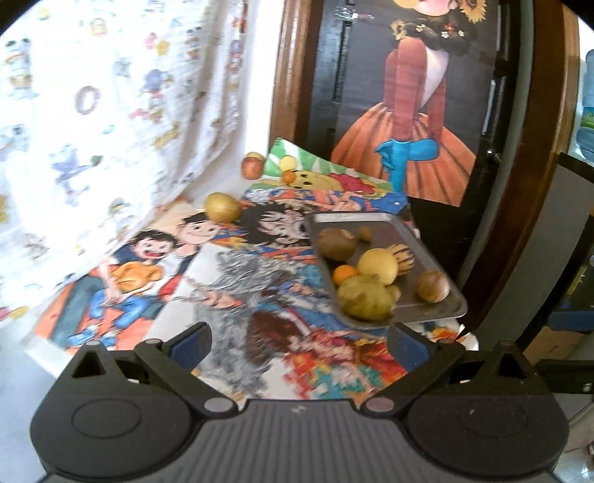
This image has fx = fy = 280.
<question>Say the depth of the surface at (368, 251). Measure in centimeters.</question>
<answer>37.0</answer>
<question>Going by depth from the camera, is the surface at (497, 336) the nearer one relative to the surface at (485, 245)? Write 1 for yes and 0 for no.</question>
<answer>1</answer>
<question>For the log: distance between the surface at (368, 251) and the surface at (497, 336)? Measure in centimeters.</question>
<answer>82.3</answer>
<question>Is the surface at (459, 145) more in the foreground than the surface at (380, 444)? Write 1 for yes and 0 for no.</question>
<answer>0</answer>
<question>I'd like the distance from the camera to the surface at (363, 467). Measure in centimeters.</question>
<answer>3.8</answer>
